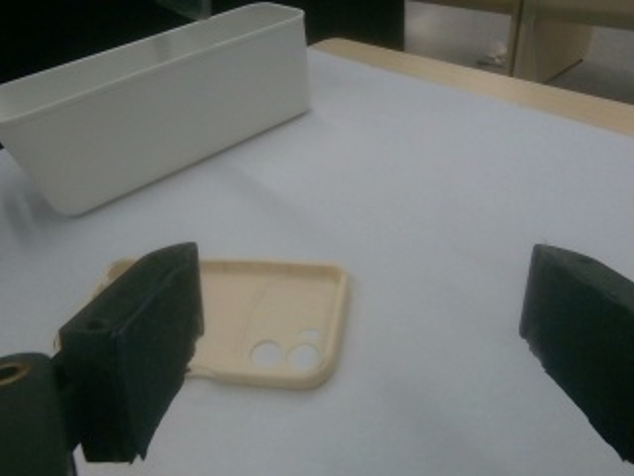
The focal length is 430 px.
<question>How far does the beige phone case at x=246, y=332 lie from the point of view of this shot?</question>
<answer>9.8 inches</answer>
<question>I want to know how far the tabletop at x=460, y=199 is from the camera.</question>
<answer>12.3 inches</answer>
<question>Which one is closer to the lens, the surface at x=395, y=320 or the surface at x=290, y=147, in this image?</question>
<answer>The surface at x=395, y=320</answer>
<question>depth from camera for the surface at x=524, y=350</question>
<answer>8.5 inches</answer>
